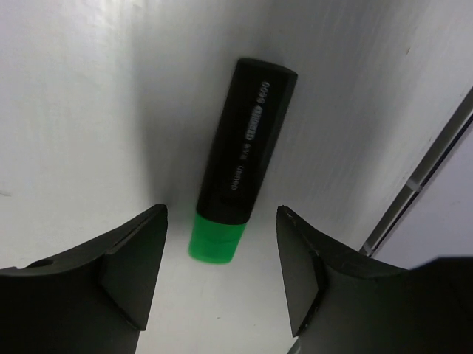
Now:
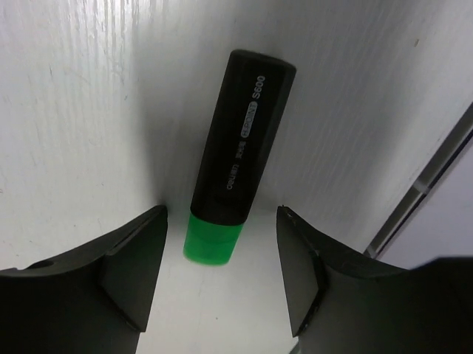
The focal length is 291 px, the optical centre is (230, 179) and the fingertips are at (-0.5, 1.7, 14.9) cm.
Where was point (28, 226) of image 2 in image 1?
[35, 229]
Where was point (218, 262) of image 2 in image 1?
[221, 260]
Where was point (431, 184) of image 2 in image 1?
[424, 182]
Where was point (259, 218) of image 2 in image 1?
[261, 217]
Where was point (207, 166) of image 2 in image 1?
[213, 168]
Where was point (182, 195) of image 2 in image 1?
[188, 196]
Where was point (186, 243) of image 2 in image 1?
[191, 242]
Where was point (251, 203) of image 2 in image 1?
[254, 204]
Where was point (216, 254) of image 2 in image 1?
[219, 252]
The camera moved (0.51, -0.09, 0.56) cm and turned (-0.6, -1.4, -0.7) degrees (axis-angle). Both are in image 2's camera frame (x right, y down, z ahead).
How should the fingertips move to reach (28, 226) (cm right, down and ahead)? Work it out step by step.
Match in image 1: (35, 229)
Lens distortion: small
Corrected for the turn = (35, 229) rotated by (0.6, 1.4, 0.7) degrees = (45, 223)
Disparity in x = 45 - 28 = 17 px
Pixels from centre = 45 - 230 = -185 px
Depth = (focal length · move right - pixels from centre · move ahead) / disparity = (291 · 0.51 - (-185) · 0.56) / 17 = (148.41 - (-103.6)) / 17 = 252.01 / 17 = 14.8 cm
Right of the camera = (x - centre x) · depth / focal length = (28 - 230) · 14.8 / 291 = -10.3 cm
Down from the camera = (y - centre y) · depth / focal length = (226 - 179) · 14.8 / 291 = 2.4 cm
From the fingertips = (right, down, depth) - fingertips = (-10.3, 2.4, 14.8) - (-0.5, 1.7, 14.9) = (-9.8, 0.7, -0.1) cm
Between the fingers? no
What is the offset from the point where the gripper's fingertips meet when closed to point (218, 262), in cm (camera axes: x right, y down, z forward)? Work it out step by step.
Match in image 1: (221, 260)
Lens distortion: small
Corrected for the turn = (221, 260) rotated by (0.6, 1.4, 0.7) degrees = (227, 257)
Disparity in x = 227 - 218 = 9 px, too small to triangulate
Estimated depth ≈ 15.2 cm
Right of the camera = (x - centre x) · depth / focal length = (218 - 230) · 15.2 / 291 = -0.6 cm
Down from the camera = (y - centre y) · depth / focal length = (262 - 179) · 15.2 / 291 = 4.3 cm
From the fingertips = (right, down, depth) - fingertips = (-0.6, 4.3, 15.2) - (-0.5, 1.7, 14.9) = (-0.1, 2.6, 0.3) cm
Between the fingers? no
